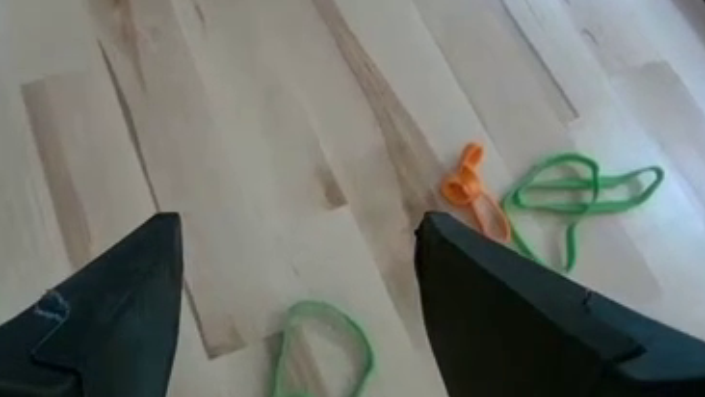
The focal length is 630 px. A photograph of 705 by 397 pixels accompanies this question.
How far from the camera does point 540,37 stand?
37.4 cm

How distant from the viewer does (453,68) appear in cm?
35.2

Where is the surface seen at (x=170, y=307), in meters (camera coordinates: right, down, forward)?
(-0.027, 0.016, 0.090)

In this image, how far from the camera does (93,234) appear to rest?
0.271 meters

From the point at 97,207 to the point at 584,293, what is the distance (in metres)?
0.242

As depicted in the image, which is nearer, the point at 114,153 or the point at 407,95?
the point at 114,153

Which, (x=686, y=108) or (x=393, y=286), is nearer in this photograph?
(x=393, y=286)

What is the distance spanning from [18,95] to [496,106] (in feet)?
0.815

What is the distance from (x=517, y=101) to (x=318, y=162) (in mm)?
119

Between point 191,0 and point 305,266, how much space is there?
156 millimetres

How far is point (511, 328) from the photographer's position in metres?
0.082

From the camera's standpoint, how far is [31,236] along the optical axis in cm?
26.3

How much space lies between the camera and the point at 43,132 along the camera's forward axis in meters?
0.279

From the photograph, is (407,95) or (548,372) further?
(407,95)

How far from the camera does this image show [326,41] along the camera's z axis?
13.25 inches

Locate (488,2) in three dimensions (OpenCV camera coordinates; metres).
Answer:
(0.078, -0.115, 0.373)

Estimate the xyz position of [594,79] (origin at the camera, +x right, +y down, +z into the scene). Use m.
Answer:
(0.134, -0.068, 0.372)

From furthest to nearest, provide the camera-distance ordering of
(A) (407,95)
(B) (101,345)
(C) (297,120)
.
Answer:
(A) (407,95) → (C) (297,120) → (B) (101,345)

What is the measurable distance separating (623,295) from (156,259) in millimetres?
296

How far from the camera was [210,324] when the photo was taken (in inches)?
10.76

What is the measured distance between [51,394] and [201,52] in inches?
11.27

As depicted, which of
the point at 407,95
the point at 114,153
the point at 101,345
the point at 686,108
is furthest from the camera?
the point at 686,108

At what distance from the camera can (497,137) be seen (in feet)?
1.127
